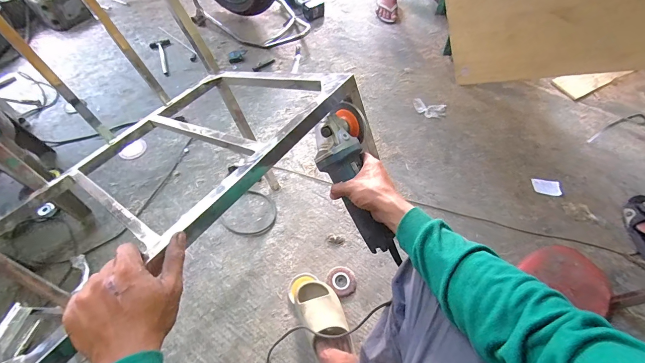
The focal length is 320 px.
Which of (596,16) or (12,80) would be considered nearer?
(596,16)

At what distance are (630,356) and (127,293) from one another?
18.07 inches

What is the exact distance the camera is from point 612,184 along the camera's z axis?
1197mm

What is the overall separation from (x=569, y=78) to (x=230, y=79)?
1.500 metres

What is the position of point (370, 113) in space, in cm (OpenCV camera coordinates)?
(22.0, -31.1, 144.7)

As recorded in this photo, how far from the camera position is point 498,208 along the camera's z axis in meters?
1.139

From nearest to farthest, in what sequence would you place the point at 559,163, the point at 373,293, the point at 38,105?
the point at 373,293 < the point at 559,163 < the point at 38,105

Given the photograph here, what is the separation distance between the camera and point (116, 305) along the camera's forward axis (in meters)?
0.335

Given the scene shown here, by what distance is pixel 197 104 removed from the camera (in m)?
1.440

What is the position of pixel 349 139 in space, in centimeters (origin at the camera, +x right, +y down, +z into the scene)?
(4.7, -7.2, 55.4)

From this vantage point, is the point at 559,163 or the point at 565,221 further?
the point at 559,163

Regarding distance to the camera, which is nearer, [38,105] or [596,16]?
[596,16]

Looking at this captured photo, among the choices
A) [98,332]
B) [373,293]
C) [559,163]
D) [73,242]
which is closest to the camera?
[98,332]

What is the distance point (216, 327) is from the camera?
36.75 inches

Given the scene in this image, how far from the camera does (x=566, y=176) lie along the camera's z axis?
119.0 centimetres

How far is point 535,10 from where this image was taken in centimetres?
116.2

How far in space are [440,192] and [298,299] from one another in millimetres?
638

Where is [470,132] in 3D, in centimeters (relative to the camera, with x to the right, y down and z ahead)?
(61.4, -20.2, 131.1)

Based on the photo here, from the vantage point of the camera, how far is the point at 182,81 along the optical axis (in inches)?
62.02

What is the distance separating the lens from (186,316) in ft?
3.125

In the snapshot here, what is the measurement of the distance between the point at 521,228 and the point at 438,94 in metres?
0.668

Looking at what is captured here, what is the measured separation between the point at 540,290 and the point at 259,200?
942 mm

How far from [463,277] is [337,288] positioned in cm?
64.0
